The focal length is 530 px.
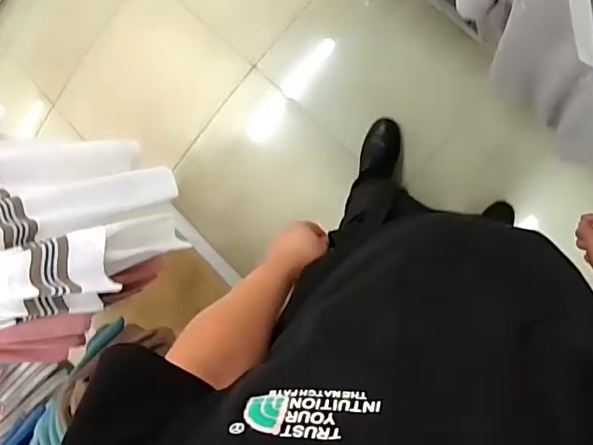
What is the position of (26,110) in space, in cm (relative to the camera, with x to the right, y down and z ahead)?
(-115.2, -48.4, 200.8)

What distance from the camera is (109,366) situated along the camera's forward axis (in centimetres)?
37.5

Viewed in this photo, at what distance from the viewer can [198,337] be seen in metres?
0.488

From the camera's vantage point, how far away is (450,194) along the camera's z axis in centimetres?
150.5

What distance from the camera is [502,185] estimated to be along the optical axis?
4.846 feet

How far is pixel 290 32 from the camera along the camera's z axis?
1.573 metres

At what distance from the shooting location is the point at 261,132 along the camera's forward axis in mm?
1616

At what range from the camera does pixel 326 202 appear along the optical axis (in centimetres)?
155.8

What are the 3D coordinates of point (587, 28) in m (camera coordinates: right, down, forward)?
(0.266, -0.191, 0.426)

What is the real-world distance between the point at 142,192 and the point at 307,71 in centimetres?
60.3

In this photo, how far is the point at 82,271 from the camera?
90.4cm

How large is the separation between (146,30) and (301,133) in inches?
27.65

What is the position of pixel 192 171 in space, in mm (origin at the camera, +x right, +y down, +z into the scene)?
(-342, -166, 1712)

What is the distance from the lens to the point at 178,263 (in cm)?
163.1
